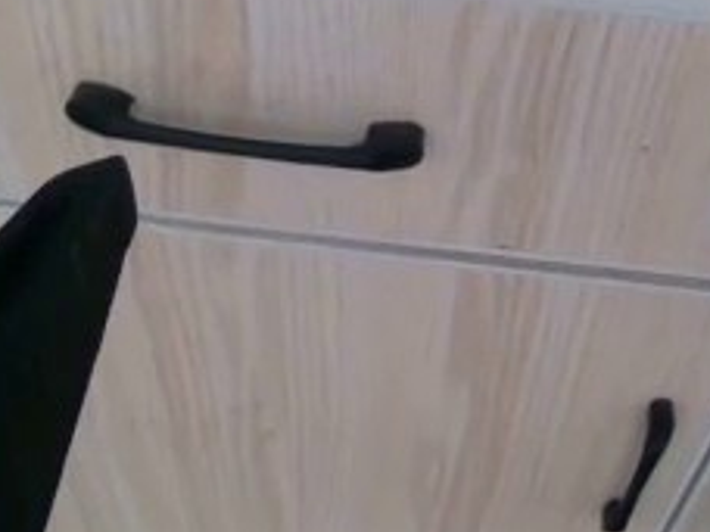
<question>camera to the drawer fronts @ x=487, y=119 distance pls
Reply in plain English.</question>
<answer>The drawer fronts @ x=487, y=119 appears at a camera distance of 0.361 meters.</answer>
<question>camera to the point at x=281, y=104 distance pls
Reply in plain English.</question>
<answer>The point at x=281, y=104 appears at a camera distance of 0.370 meters.</answer>
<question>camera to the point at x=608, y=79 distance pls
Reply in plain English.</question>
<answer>The point at x=608, y=79 appears at a camera distance of 0.338 meters.</answer>
